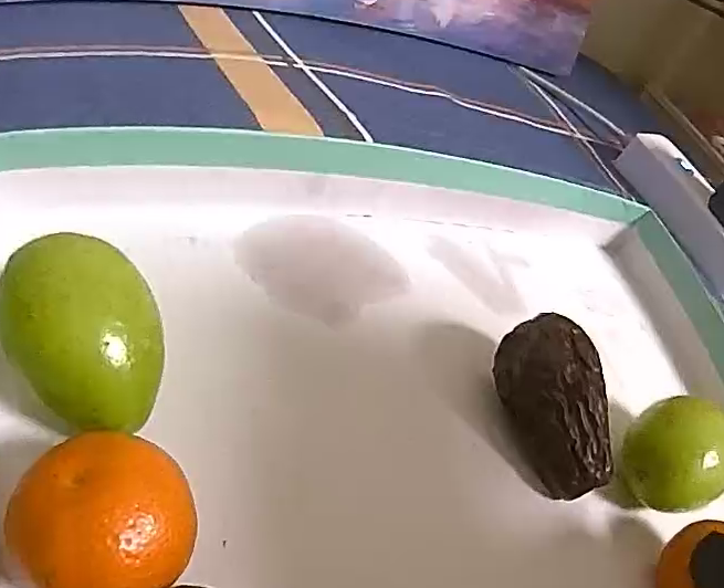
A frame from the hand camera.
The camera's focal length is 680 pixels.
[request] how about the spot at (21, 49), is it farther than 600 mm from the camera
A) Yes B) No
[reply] B
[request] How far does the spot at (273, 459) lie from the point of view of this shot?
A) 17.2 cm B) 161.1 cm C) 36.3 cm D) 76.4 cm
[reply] A
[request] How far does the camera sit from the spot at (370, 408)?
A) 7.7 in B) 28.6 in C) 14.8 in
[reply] A
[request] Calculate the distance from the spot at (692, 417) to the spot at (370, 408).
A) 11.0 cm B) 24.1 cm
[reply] A
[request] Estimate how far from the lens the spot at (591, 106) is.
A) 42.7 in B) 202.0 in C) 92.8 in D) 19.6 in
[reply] D
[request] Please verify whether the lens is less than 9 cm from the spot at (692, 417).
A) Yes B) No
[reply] B
